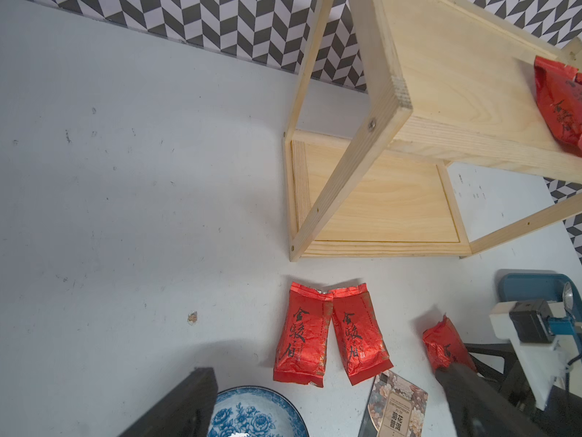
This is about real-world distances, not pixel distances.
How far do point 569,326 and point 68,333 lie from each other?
1.568ft

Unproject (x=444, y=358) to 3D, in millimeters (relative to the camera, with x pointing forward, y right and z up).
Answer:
(294, 201, -172)

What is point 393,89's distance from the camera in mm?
116

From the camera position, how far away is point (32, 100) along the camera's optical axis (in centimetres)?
31.4

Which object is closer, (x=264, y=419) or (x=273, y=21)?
(x=264, y=419)

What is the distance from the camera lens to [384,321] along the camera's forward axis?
1.041 feet

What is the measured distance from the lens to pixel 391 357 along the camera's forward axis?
301mm

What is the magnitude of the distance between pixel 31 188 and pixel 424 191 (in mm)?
507

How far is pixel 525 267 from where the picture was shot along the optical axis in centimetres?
43.2

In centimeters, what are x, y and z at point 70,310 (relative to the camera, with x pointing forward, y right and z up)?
(24.6, -20.3, -8.1)

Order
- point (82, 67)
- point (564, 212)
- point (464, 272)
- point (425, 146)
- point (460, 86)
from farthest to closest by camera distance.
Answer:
point (464, 272) → point (82, 67) → point (564, 212) → point (460, 86) → point (425, 146)

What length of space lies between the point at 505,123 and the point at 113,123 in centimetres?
41.3

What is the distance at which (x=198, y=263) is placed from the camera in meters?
0.289

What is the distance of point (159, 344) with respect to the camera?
0.251 metres

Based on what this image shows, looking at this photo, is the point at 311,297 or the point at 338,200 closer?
the point at 338,200

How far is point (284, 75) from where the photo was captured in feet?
1.449

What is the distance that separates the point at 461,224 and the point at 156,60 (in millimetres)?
530

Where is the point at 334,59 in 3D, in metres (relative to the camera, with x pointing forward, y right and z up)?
(0.448, 0.082, 0.268)

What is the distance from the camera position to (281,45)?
1.407 feet

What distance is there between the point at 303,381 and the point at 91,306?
22.0 cm

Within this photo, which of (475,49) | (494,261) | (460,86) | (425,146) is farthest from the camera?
(494,261)

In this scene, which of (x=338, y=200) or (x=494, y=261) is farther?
(x=494, y=261)

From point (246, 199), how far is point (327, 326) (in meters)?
0.181
